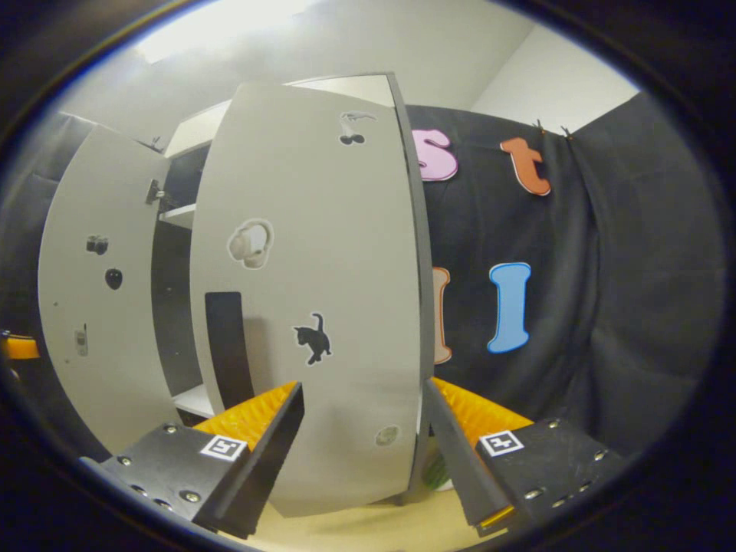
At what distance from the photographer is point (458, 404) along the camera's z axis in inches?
4.23

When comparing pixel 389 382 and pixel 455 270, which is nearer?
pixel 389 382

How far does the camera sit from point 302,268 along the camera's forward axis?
9.51 inches

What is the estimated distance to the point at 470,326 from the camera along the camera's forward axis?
66.9 cm

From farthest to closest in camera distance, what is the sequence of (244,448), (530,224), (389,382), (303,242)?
(530,224), (389,382), (303,242), (244,448)

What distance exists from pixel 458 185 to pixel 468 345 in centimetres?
55.2

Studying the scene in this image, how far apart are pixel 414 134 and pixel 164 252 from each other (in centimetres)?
79.9

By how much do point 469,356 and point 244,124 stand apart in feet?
2.648

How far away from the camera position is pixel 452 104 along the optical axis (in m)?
1.600

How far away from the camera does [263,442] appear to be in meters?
0.073

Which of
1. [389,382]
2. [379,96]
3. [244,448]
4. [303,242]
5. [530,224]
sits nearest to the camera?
[244,448]

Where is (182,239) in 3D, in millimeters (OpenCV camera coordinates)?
(-415, -96, 430)

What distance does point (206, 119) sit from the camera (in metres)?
0.345

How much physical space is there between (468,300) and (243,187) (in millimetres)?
645

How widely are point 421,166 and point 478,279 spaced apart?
0.421 metres

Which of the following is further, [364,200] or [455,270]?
[455,270]

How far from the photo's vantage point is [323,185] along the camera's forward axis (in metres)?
0.257

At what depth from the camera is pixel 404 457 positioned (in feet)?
0.903

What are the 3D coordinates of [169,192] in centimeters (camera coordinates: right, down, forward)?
(-41.2, -20.2, 35.9)

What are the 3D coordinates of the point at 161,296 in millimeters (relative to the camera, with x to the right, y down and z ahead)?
(-409, 43, 359)

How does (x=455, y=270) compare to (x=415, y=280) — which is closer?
(x=415, y=280)

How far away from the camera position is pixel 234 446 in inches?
2.39

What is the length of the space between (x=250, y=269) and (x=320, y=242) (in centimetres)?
7.9
